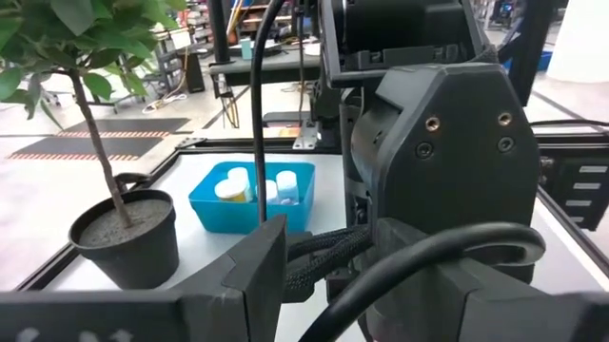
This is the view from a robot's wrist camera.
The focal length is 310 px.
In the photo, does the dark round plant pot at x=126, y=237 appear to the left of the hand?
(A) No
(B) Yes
(B)

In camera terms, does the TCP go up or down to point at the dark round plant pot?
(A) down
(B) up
(A)

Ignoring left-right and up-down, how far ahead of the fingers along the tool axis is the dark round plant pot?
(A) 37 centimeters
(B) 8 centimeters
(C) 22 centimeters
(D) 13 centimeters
(C)

